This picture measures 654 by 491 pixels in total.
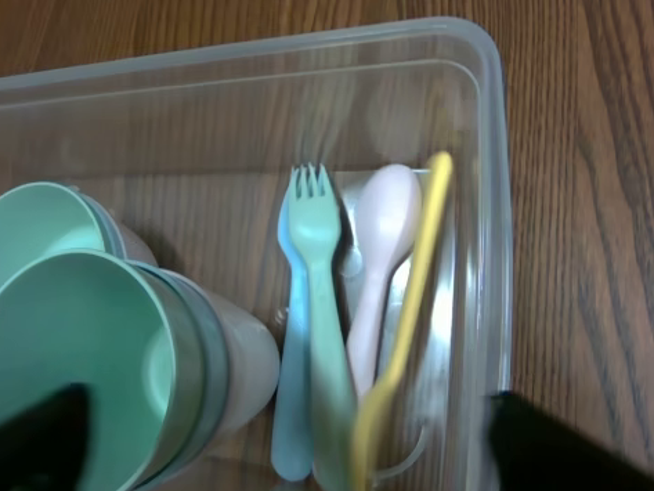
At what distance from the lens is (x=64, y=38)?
1.127 feet

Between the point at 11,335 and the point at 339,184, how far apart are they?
16.7 cm

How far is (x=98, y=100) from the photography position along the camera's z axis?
20.1cm

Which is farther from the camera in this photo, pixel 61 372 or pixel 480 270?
pixel 61 372

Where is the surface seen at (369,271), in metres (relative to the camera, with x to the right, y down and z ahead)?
(0.020, 0.013, 0.222)

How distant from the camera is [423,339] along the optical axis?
22.0 centimetres

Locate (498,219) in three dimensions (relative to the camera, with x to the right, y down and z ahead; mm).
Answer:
(47, -7, 127)

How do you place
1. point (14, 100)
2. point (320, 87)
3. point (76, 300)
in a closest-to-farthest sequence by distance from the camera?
point (76, 300), point (320, 87), point (14, 100)

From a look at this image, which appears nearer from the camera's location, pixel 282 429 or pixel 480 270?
pixel 480 270

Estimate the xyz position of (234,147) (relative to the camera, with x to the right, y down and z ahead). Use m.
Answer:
(-0.050, -0.053, 0.240)

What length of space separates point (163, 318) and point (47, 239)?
0.630 feet

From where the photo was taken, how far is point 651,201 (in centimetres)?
20.5

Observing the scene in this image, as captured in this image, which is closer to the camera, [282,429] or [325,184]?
[282,429]

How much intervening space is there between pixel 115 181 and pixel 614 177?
28.6 cm

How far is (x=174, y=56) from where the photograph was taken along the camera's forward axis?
0.173 metres

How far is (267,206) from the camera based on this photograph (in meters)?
0.258

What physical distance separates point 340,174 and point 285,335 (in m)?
0.092

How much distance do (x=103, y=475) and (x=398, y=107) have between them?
0.543ft

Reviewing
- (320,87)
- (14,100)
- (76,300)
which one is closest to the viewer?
(76,300)

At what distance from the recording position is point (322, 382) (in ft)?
0.696

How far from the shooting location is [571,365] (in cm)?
20.0

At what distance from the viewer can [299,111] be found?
195mm

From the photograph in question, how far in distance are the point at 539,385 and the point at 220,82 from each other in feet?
0.616
